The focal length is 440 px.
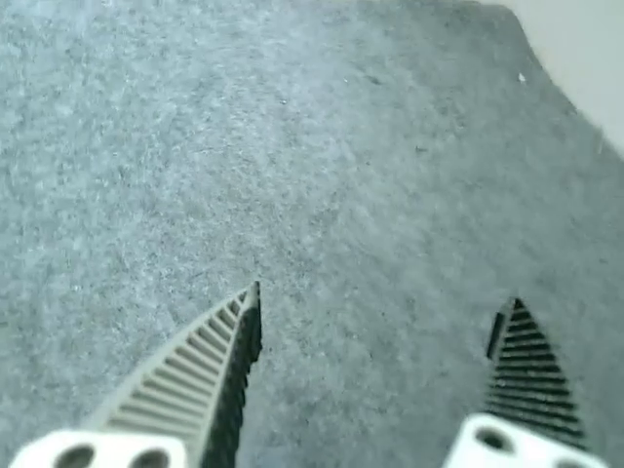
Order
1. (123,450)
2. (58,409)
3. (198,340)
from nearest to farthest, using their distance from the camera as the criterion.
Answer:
(123,450) < (198,340) < (58,409)

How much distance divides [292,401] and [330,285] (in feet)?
0.204

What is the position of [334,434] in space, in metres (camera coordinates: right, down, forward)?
(0.014, 0.096, 0.209)

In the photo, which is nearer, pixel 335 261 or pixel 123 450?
pixel 123 450

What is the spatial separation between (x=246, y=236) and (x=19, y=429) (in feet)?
0.427

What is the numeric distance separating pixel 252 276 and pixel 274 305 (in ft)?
0.063

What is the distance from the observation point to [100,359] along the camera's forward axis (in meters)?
0.199

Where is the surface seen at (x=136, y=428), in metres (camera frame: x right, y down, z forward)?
(-0.030, 0.035, 0.080)

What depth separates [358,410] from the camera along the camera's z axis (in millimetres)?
217

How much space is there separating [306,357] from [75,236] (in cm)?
12.9

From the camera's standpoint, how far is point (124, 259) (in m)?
0.221

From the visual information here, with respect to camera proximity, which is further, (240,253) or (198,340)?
(240,253)

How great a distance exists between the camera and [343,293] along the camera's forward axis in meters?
0.240

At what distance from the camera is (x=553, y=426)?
0.075 meters

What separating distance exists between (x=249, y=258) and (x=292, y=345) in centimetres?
5.1

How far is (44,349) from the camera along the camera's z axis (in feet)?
0.643

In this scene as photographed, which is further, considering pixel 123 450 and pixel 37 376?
pixel 37 376

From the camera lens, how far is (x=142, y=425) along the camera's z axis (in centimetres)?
8.0

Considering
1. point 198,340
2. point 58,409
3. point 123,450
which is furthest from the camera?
point 58,409

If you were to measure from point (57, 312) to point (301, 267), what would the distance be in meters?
0.119

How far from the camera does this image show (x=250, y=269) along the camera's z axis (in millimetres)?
234

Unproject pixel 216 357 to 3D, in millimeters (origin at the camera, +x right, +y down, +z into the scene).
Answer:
(-19, 28, 98)

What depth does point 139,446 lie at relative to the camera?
71mm
